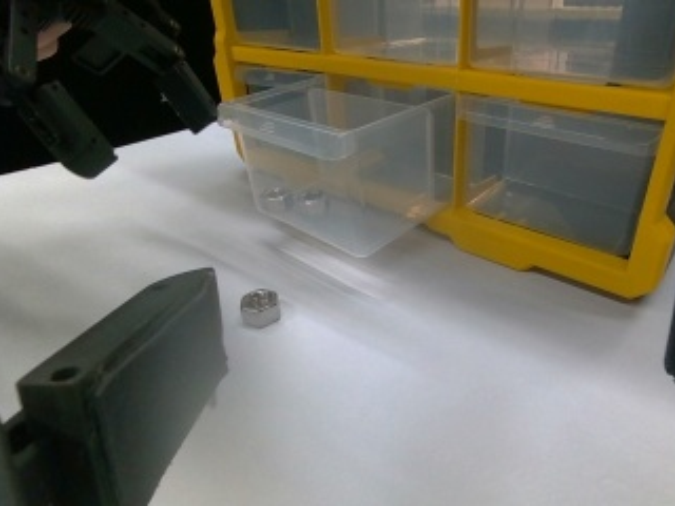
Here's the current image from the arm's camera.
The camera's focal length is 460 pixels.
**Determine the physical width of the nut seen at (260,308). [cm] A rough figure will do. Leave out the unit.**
2

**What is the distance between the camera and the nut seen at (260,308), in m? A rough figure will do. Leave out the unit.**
0.26

